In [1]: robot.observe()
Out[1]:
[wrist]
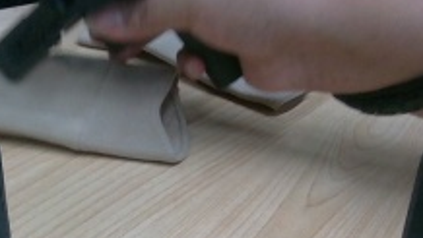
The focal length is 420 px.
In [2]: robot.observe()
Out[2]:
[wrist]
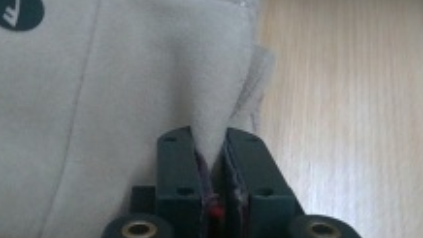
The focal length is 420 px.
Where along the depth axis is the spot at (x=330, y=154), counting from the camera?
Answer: Looks like 14.9 cm.
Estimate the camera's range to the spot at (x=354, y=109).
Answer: It's about 16.1 cm away.
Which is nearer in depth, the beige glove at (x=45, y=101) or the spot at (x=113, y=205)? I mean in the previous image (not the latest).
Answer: The spot at (x=113, y=205) is in front.
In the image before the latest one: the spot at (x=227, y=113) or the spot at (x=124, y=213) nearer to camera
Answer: The spot at (x=124, y=213) is nearer the lens.
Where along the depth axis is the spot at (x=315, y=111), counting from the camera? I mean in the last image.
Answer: I'd say 15.8 cm.
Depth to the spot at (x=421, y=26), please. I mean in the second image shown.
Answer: I'd estimate 19.2 cm.
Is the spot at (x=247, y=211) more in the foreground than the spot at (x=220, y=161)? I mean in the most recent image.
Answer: yep
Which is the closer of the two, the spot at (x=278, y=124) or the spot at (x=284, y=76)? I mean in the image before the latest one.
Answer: It's the spot at (x=284, y=76).
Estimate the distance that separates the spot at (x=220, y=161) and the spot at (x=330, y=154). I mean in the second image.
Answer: It's about 6.0 cm.
